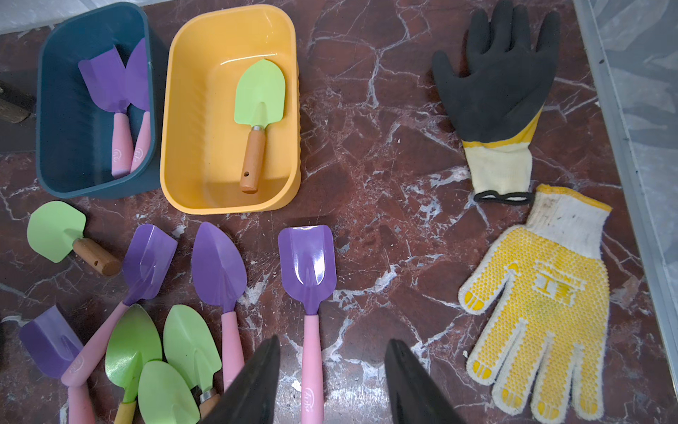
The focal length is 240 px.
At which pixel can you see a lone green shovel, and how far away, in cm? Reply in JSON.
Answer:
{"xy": [54, 230], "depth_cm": 35.6}

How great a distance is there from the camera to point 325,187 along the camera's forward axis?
32.1 cm

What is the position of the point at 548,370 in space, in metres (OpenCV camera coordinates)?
(0.232, 0.156, 0.254)

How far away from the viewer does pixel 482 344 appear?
0.266 meters

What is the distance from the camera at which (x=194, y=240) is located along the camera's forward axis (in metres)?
0.331

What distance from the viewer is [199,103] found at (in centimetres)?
34.2

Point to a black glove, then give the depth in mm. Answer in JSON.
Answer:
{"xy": [495, 81], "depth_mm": 285}

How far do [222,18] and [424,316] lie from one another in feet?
1.413

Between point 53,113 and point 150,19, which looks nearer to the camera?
point 53,113

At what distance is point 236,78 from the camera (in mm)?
357

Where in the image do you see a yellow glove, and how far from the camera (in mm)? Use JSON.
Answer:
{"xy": [539, 301], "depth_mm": 265}

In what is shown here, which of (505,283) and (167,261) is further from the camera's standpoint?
(167,261)

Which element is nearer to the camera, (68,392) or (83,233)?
(68,392)

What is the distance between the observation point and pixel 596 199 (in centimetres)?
28.0

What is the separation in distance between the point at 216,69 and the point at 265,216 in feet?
0.738

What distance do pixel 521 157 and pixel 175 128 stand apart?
16.82 inches

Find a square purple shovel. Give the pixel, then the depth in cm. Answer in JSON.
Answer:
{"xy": [307, 264], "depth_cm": 29.6}

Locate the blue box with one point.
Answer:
[42,110]

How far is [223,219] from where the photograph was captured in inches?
13.05

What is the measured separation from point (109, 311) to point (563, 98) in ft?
2.164

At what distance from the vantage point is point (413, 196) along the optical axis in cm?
30.6

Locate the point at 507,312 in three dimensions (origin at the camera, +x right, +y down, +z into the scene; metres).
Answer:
(0.199, 0.104, 0.268)
